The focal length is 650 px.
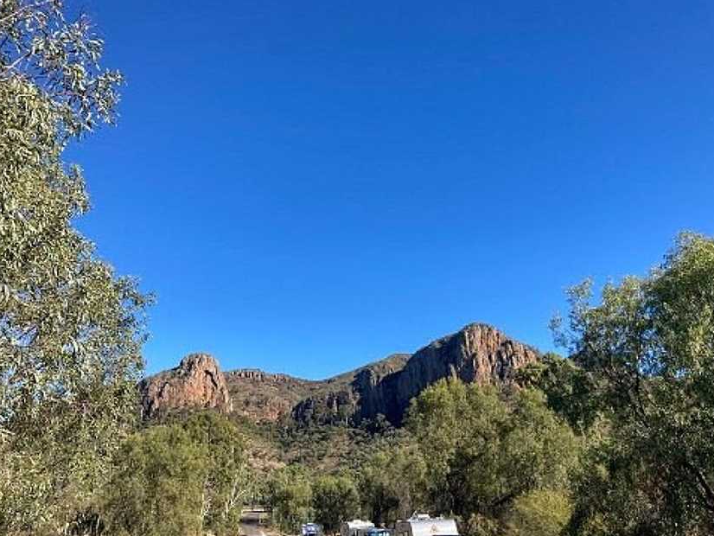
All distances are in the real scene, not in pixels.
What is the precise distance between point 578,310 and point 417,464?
3969cm

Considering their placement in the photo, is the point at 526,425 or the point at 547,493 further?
the point at 526,425

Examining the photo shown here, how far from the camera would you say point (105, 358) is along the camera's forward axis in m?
18.0

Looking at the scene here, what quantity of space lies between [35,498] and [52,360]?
404cm

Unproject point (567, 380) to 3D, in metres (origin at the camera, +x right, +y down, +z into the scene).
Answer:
(6.49, 3.48, 19.96)

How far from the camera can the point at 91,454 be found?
1633 cm

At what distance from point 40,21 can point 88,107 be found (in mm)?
1375

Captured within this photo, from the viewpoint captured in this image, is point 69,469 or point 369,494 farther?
point 369,494

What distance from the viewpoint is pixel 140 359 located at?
1882cm

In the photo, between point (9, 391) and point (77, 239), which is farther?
point (77, 239)

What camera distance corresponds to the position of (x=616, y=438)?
17641 mm

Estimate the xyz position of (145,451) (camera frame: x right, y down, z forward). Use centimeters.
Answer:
(-1334, 1160, 4077)

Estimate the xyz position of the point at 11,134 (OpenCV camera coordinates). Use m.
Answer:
(-4.52, -1.75, 8.41)

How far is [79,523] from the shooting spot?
4815cm

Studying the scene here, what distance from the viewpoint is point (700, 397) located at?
15.2 m

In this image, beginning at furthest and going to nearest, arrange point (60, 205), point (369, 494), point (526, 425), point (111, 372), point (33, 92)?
point (369, 494) > point (526, 425) > point (111, 372) > point (60, 205) > point (33, 92)

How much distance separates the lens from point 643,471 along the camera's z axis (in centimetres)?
1705

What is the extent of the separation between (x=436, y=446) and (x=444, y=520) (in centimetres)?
1875

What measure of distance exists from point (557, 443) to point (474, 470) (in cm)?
738

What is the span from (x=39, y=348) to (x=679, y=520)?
50.7 ft

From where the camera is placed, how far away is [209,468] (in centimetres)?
6591

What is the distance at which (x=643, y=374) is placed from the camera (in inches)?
720

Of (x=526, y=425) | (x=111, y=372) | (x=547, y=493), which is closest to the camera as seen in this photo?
(x=111, y=372)
